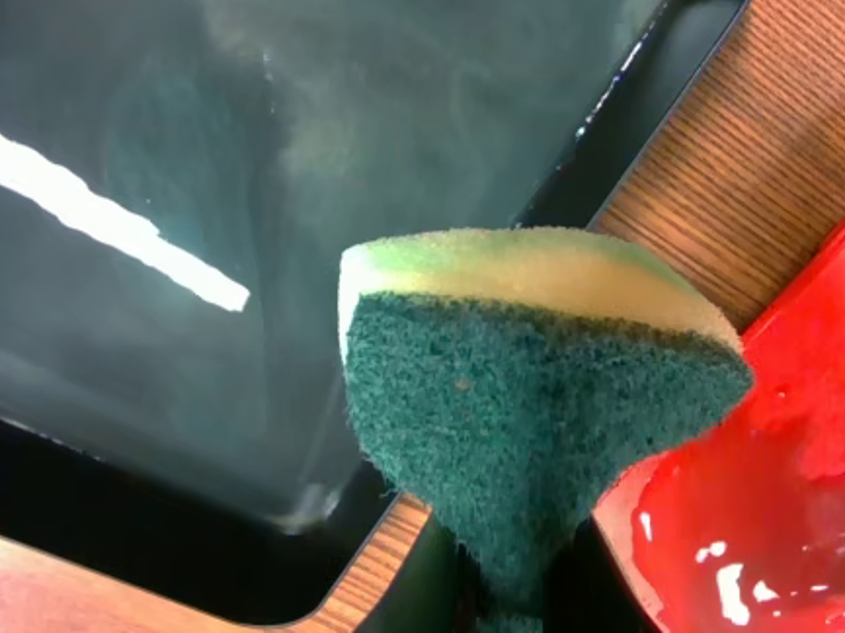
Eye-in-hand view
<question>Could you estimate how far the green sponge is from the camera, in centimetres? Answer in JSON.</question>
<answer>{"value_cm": 6.5}</answer>
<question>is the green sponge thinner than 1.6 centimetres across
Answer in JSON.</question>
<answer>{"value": false}</answer>
